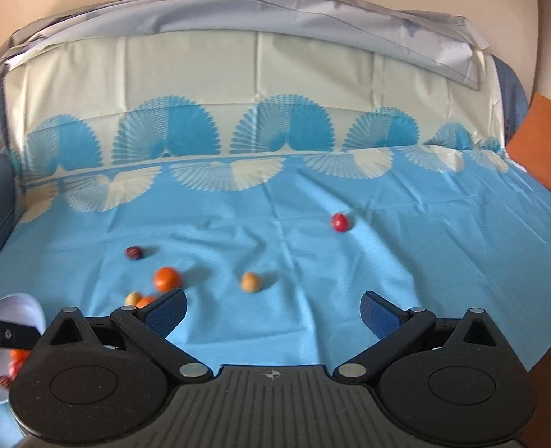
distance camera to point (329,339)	0.29 m
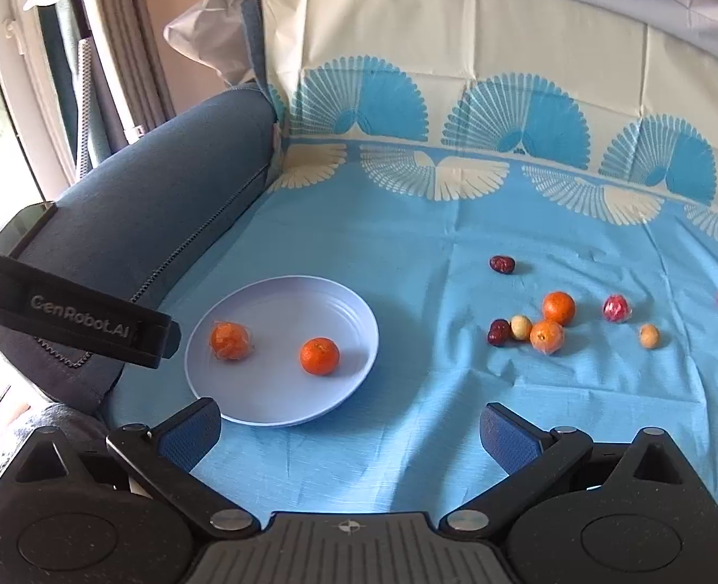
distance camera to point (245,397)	0.36 m
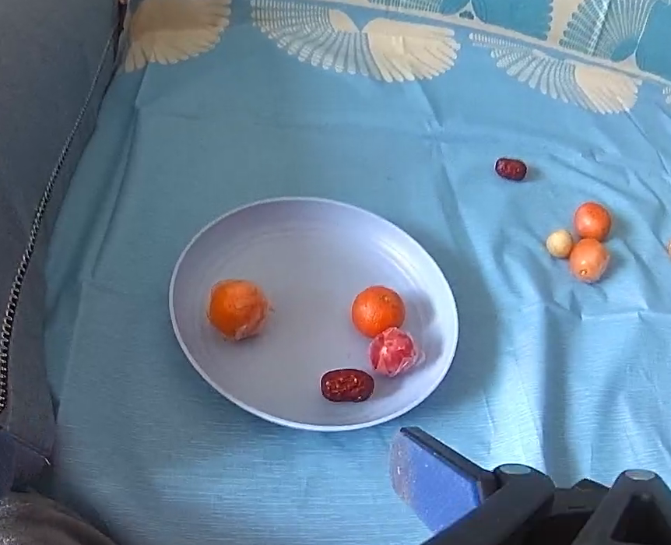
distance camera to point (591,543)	0.07 m
